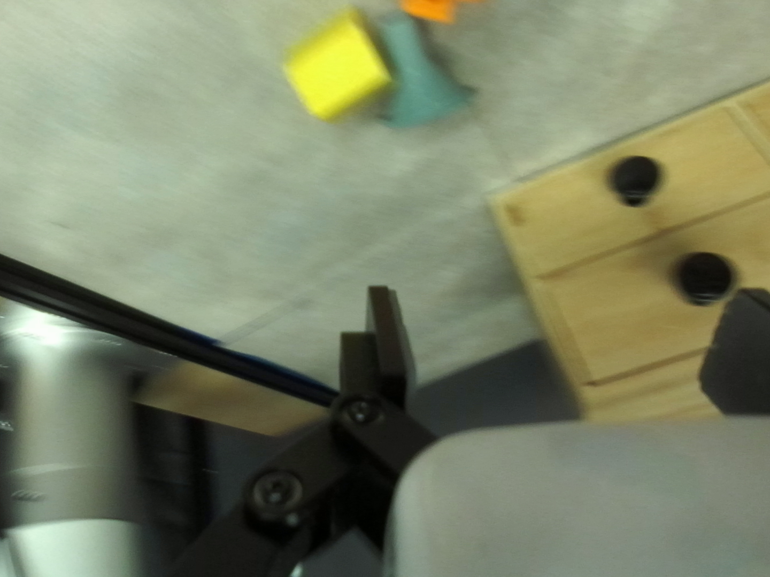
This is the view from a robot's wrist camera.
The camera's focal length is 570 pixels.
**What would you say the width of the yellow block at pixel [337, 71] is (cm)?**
4.2

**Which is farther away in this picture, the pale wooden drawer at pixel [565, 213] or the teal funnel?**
pale wooden drawer

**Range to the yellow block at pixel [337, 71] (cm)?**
26.8

